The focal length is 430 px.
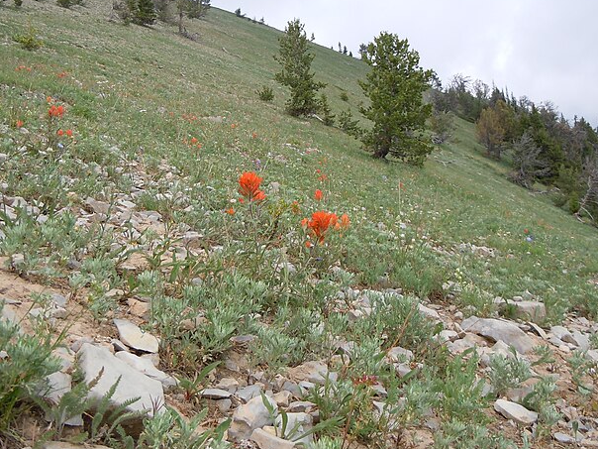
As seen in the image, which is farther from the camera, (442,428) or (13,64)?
(13,64)

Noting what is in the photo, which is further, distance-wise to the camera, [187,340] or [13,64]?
[13,64]

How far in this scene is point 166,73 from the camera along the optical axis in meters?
25.6

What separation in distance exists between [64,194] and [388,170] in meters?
16.6

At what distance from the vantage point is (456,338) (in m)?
4.55

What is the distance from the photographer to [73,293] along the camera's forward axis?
306cm

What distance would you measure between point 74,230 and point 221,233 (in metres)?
1.67

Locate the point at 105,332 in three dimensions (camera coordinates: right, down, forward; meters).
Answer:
(-1.32, 0.73, 2.90)

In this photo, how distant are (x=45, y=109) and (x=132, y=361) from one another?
308 inches

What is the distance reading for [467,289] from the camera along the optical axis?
600cm

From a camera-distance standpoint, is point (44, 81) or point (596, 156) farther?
point (596, 156)

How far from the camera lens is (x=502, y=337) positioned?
4.76m

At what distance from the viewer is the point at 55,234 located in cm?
355

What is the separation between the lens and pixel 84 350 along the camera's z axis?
7.79 ft

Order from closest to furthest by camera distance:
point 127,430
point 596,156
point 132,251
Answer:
point 127,430
point 132,251
point 596,156

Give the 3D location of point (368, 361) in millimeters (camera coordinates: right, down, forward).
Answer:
(504, 991, 3168)

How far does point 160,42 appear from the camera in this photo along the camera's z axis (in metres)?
39.0

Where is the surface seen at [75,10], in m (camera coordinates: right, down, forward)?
(-22.45, -21.50, 42.34)

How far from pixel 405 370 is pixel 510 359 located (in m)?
1.07

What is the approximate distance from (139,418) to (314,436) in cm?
100

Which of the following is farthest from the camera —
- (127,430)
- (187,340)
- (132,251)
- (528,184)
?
(528,184)

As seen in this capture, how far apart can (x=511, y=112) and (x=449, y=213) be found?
66.1 m

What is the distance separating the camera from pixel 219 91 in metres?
26.1
